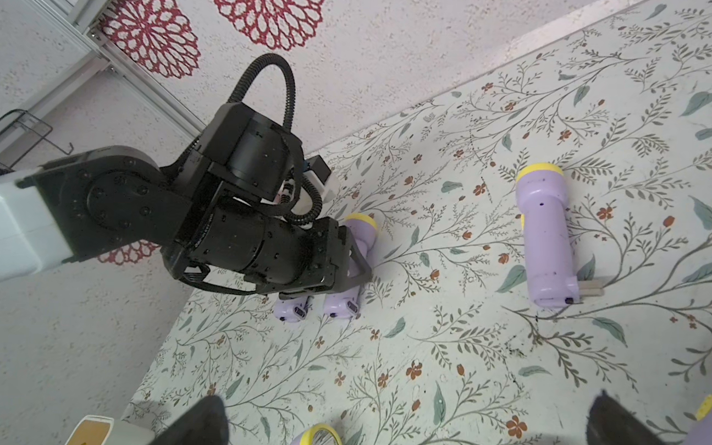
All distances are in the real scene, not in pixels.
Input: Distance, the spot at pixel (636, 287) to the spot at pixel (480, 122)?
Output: That's roughly 30.1 centimetres.
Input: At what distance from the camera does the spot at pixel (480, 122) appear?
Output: 49.2 centimetres, roughly.
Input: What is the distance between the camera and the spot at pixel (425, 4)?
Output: 54.9 centimetres from the camera.
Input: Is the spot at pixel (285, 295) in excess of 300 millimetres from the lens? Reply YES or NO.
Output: YES
